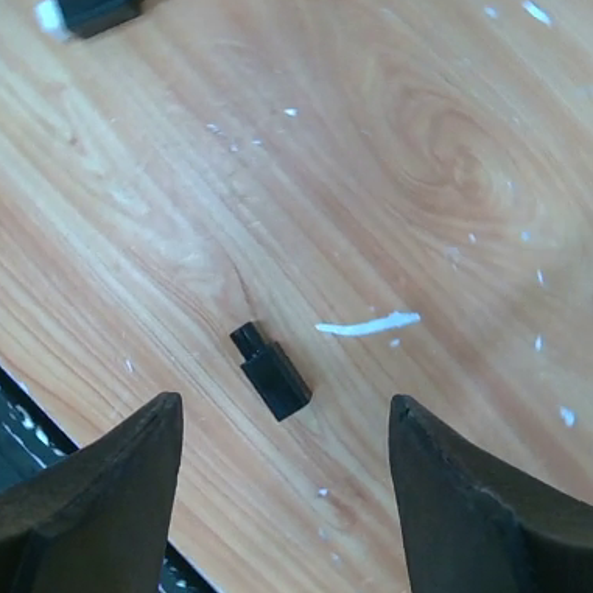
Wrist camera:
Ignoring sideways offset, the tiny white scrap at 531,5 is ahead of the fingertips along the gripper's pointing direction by 4.2 inches.
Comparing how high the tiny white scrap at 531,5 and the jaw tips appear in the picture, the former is higher.
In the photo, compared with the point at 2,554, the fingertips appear higher.
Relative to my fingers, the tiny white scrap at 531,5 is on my right.
